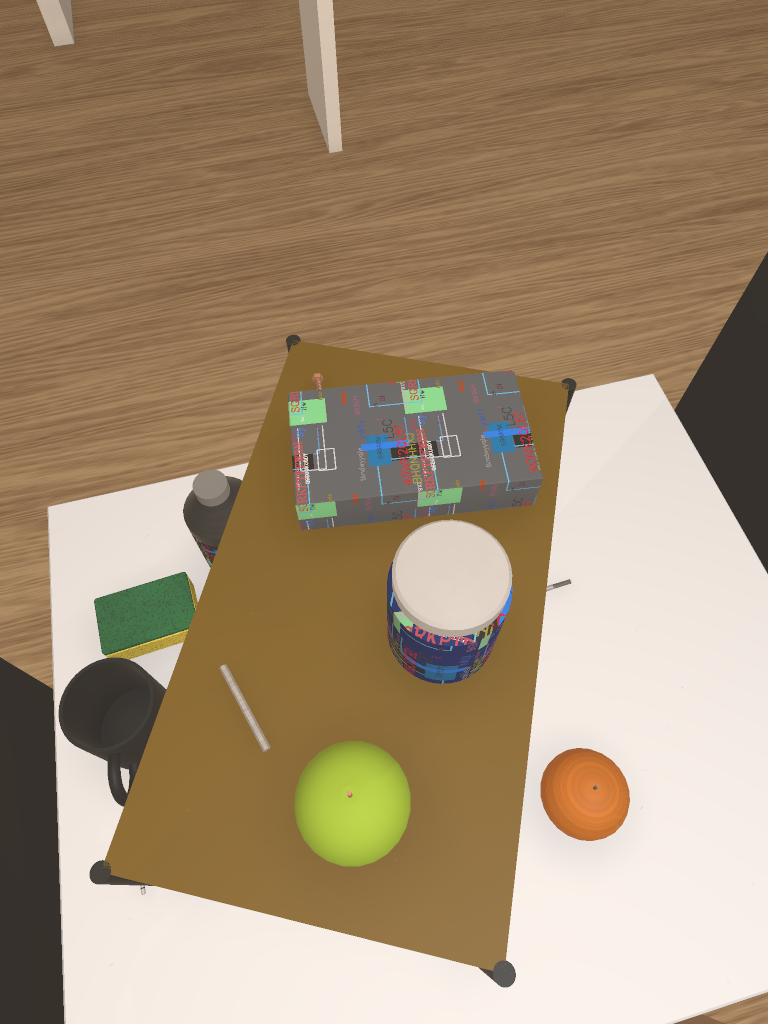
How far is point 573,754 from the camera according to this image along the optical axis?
0.57 m

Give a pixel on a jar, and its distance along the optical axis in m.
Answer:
(447, 600), 0.370 m

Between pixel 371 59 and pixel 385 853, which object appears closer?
pixel 385 853

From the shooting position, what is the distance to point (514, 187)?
2.19 m

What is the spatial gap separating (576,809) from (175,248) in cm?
198.6

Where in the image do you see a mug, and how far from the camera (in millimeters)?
[112,715], 641 millimeters

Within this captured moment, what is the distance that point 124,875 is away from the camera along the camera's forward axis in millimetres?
402

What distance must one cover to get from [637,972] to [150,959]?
38.4cm

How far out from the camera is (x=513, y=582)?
1.598 ft

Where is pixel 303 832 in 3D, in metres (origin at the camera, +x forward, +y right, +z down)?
(0.373, -0.043, 0.172)

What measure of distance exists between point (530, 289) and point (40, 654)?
1560 millimetres

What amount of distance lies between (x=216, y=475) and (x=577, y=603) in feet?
1.22

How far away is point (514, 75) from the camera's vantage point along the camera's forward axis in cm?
248.1

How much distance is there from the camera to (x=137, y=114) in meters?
2.39

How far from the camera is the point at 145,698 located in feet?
2.13

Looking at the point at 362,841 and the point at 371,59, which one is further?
the point at 371,59

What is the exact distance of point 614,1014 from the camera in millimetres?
533

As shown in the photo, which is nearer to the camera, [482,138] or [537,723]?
[537,723]

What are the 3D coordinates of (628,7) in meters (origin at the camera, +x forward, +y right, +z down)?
(2.692, 0.945, -1.951)
